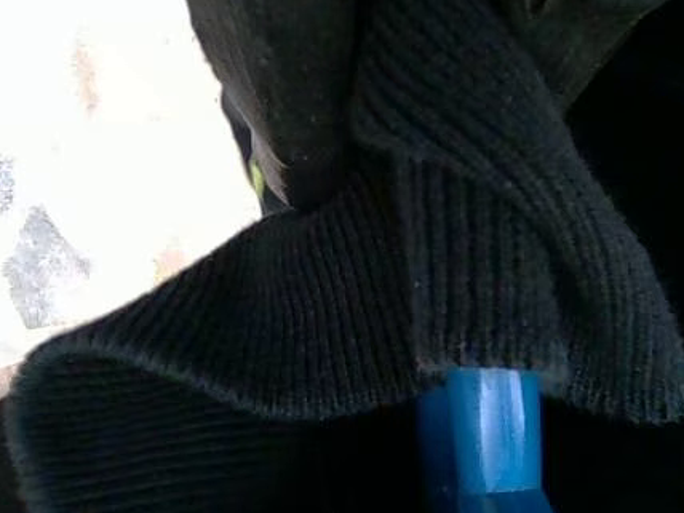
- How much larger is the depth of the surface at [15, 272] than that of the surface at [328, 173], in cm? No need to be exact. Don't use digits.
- Eighty centimetres.
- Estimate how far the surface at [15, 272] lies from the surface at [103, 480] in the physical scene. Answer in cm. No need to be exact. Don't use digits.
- Ninety centimetres.
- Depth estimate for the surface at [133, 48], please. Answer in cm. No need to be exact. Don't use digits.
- Seventy-four centimetres.
